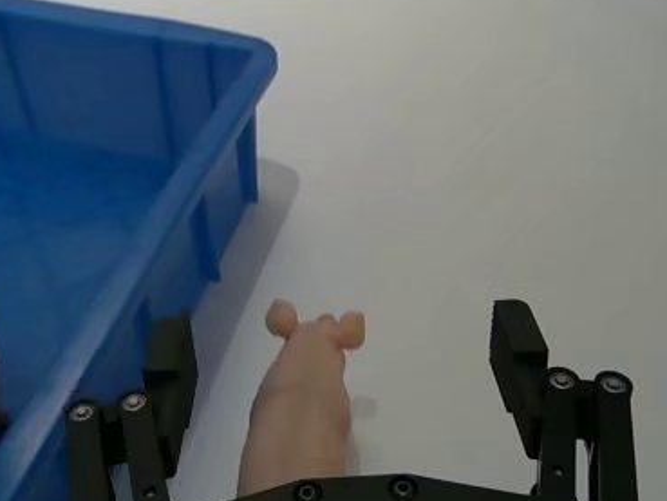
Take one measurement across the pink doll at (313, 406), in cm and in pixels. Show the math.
Real span ≈ 2.6 cm
Edges: (257, 397), (350, 412)
Span in the image = √((350 - 257)² + (412 - 397)²) = 94 px
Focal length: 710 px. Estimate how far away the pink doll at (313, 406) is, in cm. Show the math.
Depth = focal length × real span / span in the image = 710 × 2.6 / 94 = 19.6 cm
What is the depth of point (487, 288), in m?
0.289
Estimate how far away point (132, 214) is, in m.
0.311
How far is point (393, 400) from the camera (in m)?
0.249
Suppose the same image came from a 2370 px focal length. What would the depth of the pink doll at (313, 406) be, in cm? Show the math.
Depth = focal length × real span / span in the image = 2370 × 2.6 / 94 = 65.6 cm
